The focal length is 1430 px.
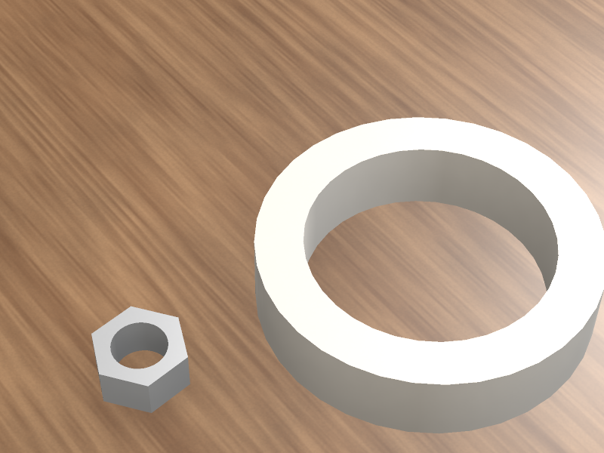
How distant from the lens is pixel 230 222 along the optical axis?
0.46 metres

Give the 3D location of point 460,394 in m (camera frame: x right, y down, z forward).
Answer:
(0.044, 0.047, 0.396)

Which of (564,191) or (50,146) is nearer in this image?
(564,191)

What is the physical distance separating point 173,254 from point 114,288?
0.02m

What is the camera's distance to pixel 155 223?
18.21 inches

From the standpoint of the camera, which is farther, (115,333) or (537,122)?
(537,122)

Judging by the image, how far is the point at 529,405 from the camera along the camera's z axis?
41.3 centimetres

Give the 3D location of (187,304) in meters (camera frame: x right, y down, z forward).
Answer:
(-0.035, 0.024, 0.440)

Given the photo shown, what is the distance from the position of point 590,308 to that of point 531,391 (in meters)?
0.03

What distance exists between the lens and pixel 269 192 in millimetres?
439

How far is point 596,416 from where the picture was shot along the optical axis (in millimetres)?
415

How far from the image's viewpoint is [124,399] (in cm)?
41.2

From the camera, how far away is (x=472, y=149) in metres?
0.45

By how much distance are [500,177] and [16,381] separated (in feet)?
0.53

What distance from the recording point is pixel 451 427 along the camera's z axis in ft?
1.34

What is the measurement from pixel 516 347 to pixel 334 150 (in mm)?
92

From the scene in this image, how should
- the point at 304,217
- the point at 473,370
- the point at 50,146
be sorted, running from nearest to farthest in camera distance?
the point at 473,370, the point at 304,217, the point at 50,146
